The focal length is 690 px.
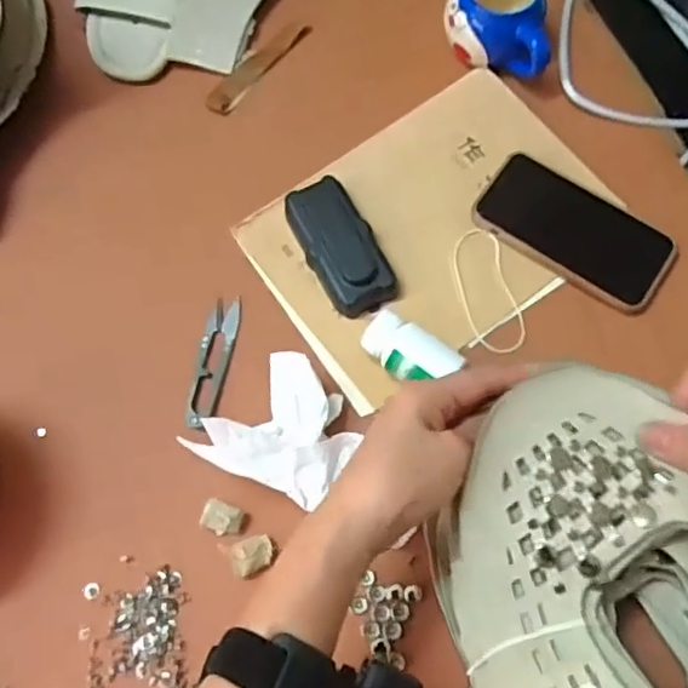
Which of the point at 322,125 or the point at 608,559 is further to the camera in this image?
the point at 322,125

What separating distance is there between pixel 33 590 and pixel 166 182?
315mm

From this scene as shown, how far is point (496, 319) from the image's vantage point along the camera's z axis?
505 mm

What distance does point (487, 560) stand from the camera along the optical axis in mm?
364

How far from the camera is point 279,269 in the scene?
52.2 cm

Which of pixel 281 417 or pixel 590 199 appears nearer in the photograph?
pixel 281 417

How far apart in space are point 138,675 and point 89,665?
0.104ft

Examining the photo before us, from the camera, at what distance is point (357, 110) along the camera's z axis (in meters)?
0.588

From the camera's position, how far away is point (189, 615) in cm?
43.8

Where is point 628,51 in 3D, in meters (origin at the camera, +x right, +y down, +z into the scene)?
(0.270, -0.278, 0.653)

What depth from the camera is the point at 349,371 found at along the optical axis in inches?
19.48

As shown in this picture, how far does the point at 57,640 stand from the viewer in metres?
0.433

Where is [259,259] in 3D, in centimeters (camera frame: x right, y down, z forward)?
(-6.4, -6.4, 52.4)

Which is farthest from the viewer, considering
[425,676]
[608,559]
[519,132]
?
[519,132]

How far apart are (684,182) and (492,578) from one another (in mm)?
369

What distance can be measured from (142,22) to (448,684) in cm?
55.9

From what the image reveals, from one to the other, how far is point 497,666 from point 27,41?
57.5cm

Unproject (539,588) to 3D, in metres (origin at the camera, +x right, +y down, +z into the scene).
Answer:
(0.102, 0.127, 0.359)

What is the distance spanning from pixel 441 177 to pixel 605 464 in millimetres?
265

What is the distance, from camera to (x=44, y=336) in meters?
0.518

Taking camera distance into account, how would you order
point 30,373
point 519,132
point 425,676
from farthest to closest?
point 519,132 > point 30,373 > point 425,676

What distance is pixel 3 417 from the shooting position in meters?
0.488

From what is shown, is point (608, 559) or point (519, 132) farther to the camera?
point (519, 132)
